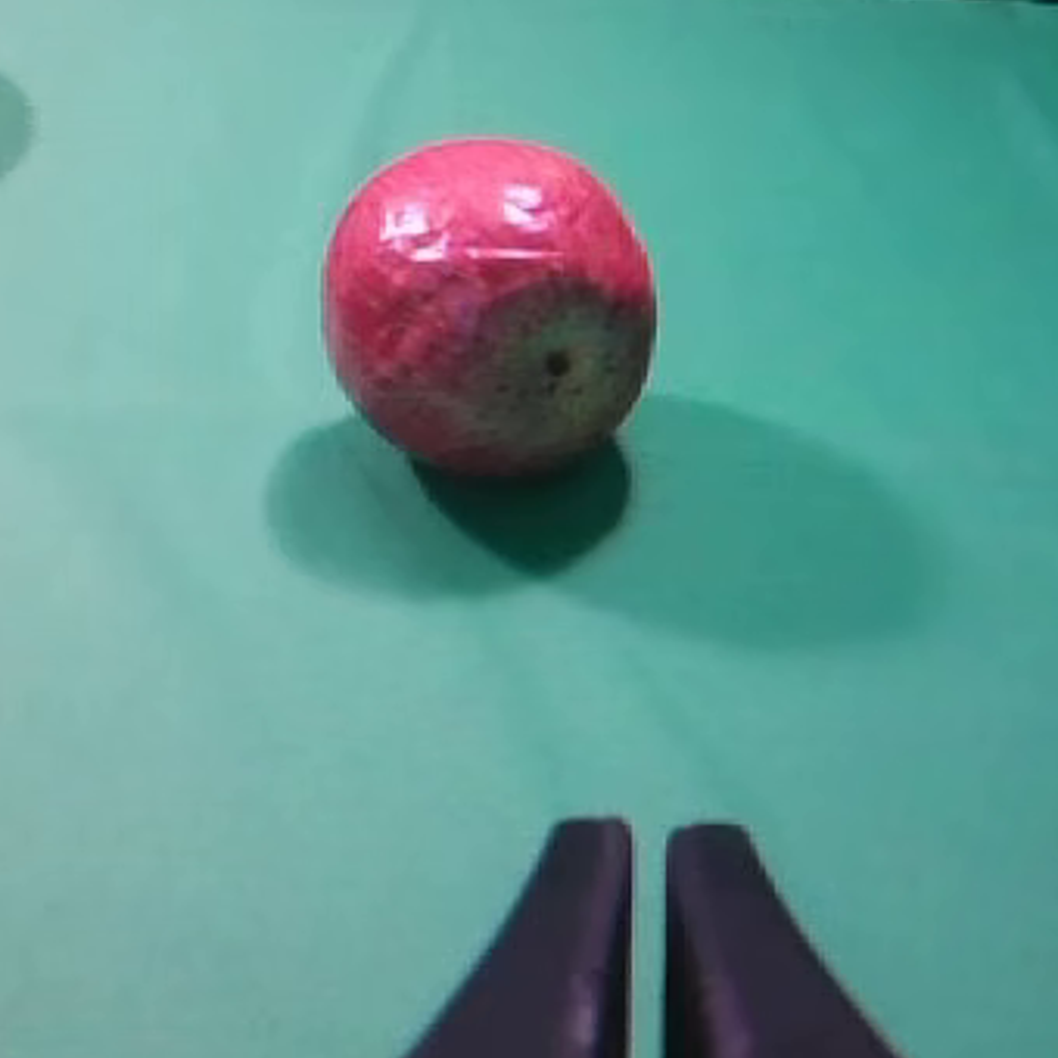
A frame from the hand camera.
Before the grasp: does the apple at column 490, row 297 fit within a 130 millimetres grip aperture? Reply YES or NO.
=> YES
I want to know how far the table at column 953, row 810 is from the apple at column 490, row 297. Answer in millimetres.
=> approximately 136 millimetres
